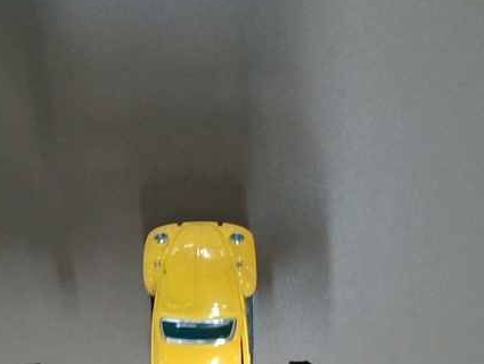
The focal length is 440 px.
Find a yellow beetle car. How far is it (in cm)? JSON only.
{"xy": [199, 264], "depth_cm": 15.4}
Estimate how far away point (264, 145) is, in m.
0.185
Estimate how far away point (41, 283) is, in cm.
20.4
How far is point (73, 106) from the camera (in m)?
0.188
